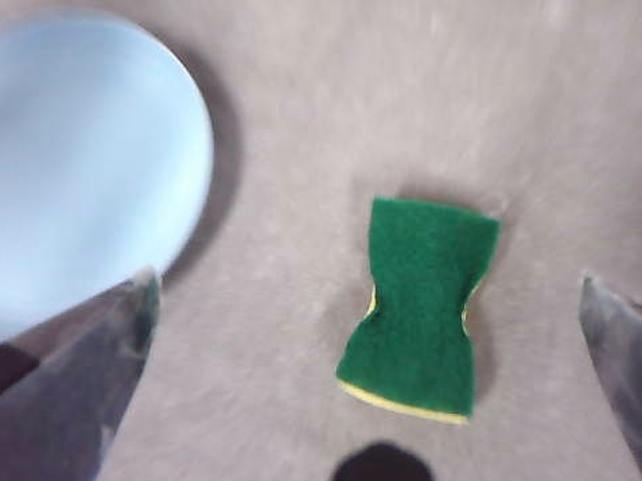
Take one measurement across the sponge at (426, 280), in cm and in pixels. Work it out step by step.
Actual span ≈ 9.9 cm
Opposite edges: (400, 410), (442, 205)
Apparent span = sqrt((442 - 400)^2 + (410 - 205)^2) = 209 px
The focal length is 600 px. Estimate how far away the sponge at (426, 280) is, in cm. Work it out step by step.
Distance = focal length * actual span / apparent span = 600 * 9.9 / 209 = 28.4 cm
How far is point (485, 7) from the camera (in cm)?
38.6
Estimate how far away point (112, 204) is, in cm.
35.6
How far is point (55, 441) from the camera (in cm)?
9.3
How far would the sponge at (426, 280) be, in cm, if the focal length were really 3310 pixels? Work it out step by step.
Distance = focal length * actual span / apparent span = 3310 * 9.9 / 209 = 156.8 cm
